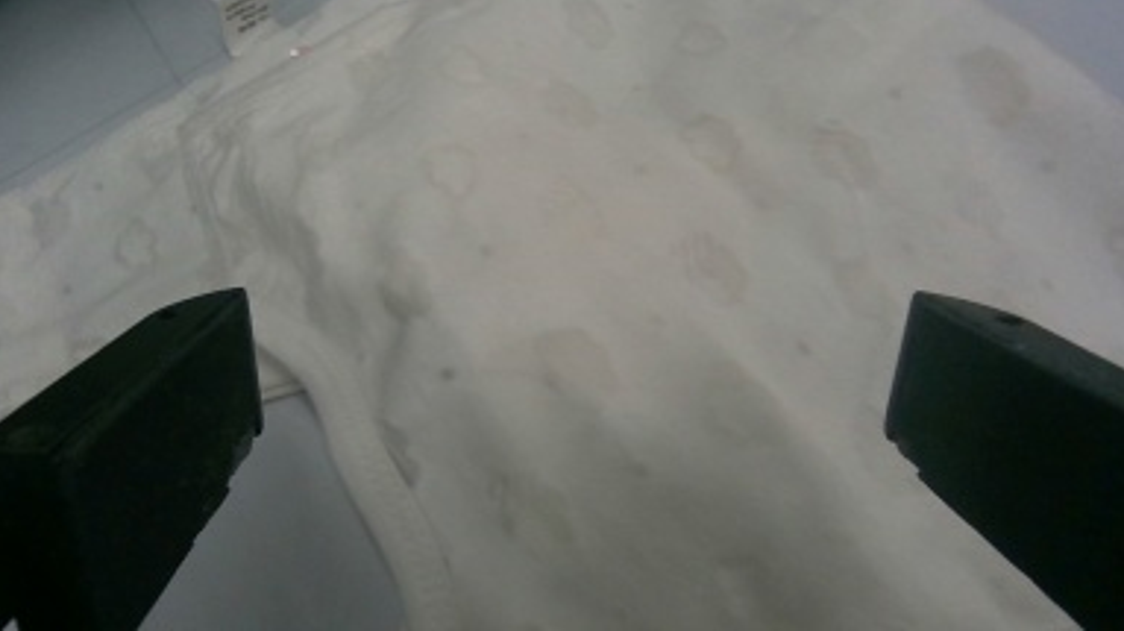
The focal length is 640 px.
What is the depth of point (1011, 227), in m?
0.164
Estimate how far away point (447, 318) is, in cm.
15.7
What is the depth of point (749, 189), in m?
0.175
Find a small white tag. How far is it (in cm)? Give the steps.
Location: (242, 4)
Endpoints: (222, 22), (267, 9)
Span in pixels = sqrt((267 - 222)**2 + (22 - 9)**2) = 47 px
Real span ~ 1.6 cm
Depth = focal length * real span / span in pixels = 640 * 1.6 / 47 = 21.8 cm
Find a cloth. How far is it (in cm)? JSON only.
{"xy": [585, 198], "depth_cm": 17.4}
